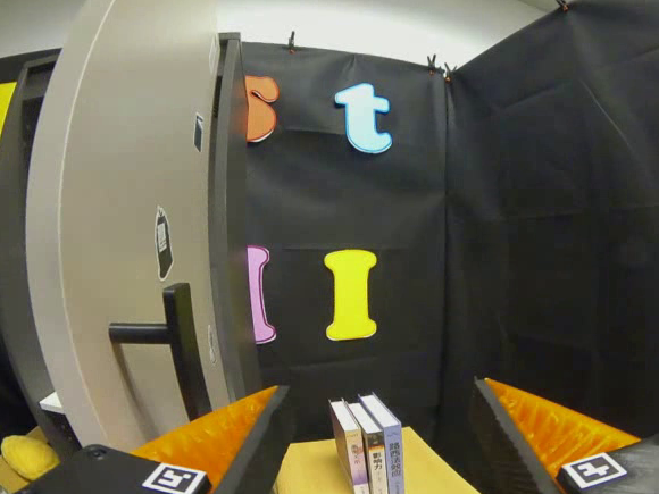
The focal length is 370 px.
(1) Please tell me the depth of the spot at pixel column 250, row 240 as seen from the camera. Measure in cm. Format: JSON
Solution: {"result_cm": 98.2}
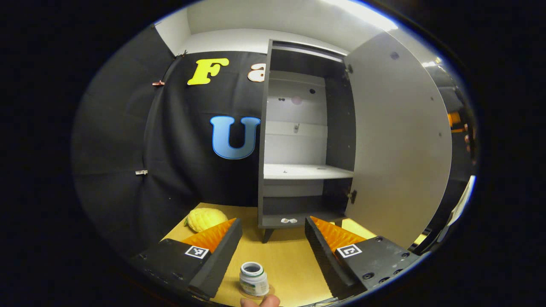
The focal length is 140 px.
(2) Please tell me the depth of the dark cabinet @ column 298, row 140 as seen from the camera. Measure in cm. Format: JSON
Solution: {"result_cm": 71.1}
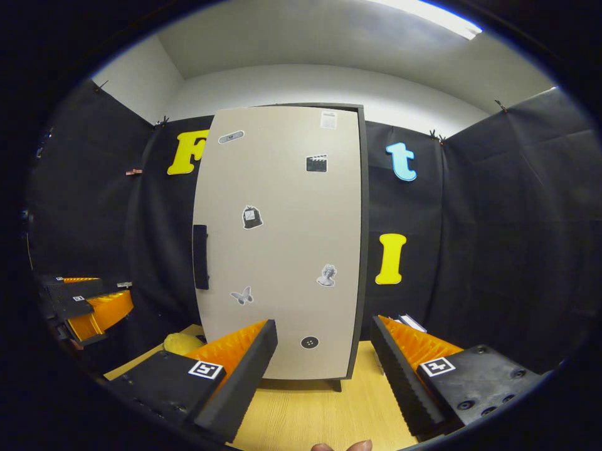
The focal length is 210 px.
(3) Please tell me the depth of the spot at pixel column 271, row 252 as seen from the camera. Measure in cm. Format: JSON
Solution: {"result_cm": 38.6}
